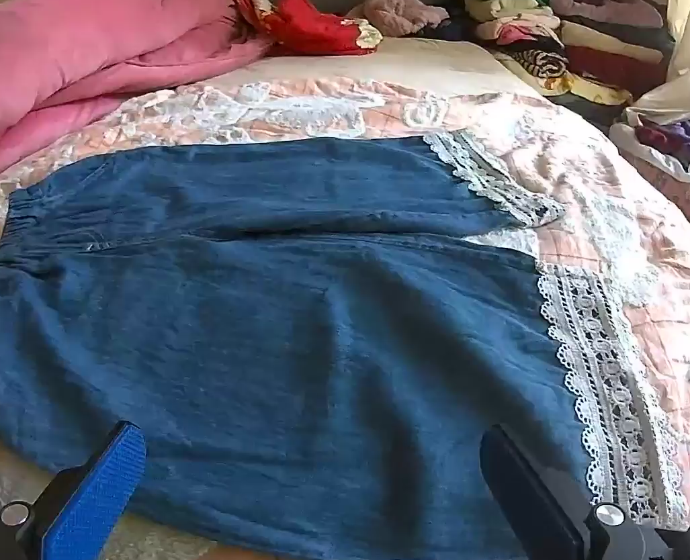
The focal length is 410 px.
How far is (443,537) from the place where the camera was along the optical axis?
6.11 inches

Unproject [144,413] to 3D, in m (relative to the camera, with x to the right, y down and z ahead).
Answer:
(-0.106, 0.070, 0.192)

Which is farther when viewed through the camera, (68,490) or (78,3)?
(78,3)

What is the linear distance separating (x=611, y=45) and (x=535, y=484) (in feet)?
6.291

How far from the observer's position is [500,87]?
0.825 m

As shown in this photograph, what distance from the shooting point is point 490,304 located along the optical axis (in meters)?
0.253

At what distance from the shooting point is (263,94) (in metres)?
0.630

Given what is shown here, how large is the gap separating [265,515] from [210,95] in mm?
627

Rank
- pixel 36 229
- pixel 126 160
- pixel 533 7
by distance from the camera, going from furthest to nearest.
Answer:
1. pixel 533 7
2. pixel 126 160
3. pixel 36 229

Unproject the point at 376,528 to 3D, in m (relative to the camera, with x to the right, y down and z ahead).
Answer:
(0.016, 0.111, 0.161)

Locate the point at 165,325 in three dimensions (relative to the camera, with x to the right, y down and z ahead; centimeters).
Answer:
(-11.0, 2.7, 23.5)

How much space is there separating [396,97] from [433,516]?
0.645 metres

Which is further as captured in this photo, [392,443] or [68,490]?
[392,443]

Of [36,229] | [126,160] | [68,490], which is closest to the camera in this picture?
[68,490]

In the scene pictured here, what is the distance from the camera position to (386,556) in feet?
0.502

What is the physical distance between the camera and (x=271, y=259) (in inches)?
10.77

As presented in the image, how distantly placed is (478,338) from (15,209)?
1.391 feet

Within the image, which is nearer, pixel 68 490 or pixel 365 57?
pixel 68 490

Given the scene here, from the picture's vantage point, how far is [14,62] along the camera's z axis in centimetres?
39.8

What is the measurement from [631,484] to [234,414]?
0.214 meters

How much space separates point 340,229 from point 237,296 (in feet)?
0.303

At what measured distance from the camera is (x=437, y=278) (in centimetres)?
26.7

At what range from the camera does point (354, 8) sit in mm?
1580
